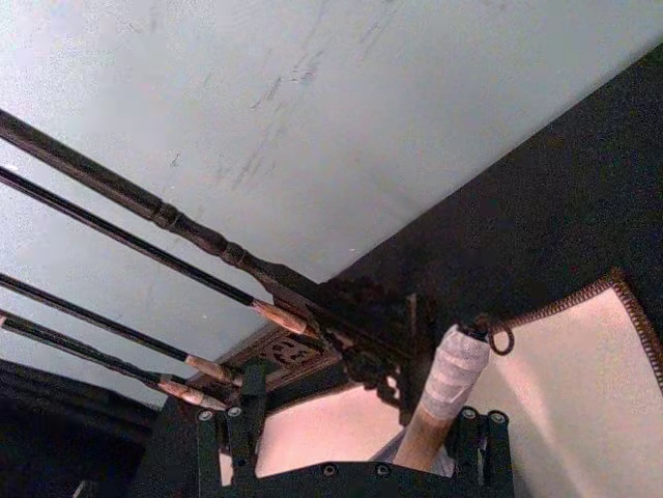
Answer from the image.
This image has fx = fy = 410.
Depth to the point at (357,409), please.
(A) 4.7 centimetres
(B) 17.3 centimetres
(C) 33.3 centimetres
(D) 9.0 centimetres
(C) 33.3 centimetres
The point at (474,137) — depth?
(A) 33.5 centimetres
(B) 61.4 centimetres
(A) 33.5 centimetres
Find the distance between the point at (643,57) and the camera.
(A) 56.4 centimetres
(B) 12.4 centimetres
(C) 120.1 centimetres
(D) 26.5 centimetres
(D) 26.5 centimetres
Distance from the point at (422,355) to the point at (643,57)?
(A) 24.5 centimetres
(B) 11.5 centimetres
(A) 24.5 centimetres
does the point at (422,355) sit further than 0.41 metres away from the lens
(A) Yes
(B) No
(B) No
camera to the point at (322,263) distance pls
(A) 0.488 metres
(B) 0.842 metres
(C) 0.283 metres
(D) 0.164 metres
(A) 0.488 metres
